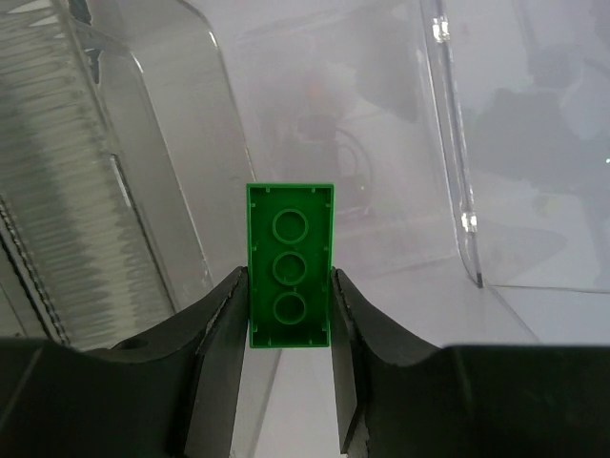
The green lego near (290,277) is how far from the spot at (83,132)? Approx. 23.1 centimetres.
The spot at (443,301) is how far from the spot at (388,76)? Approx. 19.3 centimetres.
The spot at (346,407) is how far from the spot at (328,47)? Approx. 25.5 centimetres.
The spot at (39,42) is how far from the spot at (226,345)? Approx. 23.8 centimetres.
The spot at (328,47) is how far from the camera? Approx. 27.2 centimetres.
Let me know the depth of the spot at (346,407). Approx. 8.9 centimetres.
